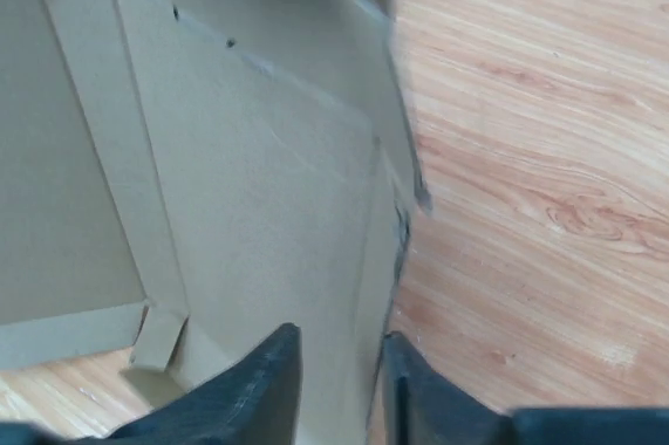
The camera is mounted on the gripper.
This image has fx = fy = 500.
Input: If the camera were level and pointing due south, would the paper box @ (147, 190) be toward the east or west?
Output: East
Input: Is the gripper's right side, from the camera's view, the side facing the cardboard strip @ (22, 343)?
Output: No
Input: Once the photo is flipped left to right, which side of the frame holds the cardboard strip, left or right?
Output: Right
